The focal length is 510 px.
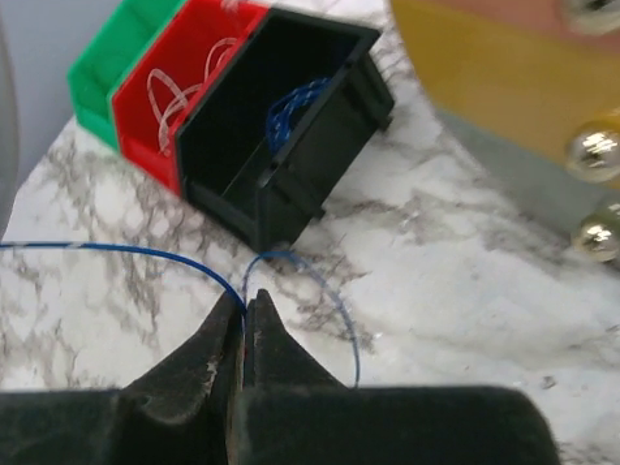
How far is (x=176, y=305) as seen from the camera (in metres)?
0.442

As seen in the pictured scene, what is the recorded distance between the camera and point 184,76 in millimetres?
525

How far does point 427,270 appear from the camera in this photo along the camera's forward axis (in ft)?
1.157

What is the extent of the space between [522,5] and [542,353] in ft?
0.661

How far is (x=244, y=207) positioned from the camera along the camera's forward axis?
17.76 inches

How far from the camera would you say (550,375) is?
0.293 m

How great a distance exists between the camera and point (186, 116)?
1.374ft

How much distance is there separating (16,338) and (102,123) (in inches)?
9.95

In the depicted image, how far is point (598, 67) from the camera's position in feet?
0.563

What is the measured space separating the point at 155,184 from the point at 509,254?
13.98 inches

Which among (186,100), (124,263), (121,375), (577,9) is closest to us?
(577,9)

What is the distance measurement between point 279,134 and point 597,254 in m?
0.282

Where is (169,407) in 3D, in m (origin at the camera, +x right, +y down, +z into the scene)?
(-0.019, 0.024, 0.068)

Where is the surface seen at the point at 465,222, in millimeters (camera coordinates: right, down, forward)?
(105, -7, 356)

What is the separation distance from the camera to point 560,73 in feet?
0.616

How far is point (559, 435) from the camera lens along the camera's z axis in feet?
0.918

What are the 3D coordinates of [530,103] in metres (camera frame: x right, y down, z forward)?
(0.091, -0.053, 0.216)

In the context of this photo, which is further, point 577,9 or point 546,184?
point 546,184

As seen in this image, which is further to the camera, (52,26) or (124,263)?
(52,26)

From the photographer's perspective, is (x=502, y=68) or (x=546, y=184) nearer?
(x=502, y=68)

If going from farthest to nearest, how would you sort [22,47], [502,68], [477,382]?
[22,47], [477,382], [502,68]

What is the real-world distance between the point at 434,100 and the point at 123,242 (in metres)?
0.357

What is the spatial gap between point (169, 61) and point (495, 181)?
0.337 metres
